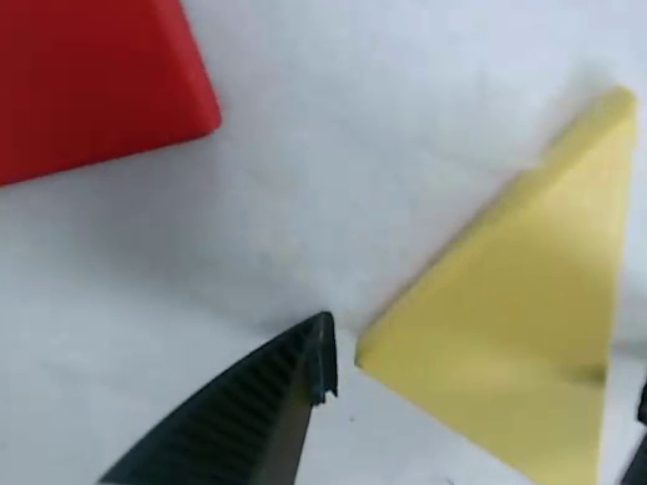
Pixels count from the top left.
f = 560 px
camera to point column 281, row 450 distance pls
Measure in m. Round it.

0.10 m

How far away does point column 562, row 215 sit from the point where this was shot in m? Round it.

0.10 m

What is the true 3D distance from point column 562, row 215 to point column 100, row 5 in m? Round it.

0.09 m

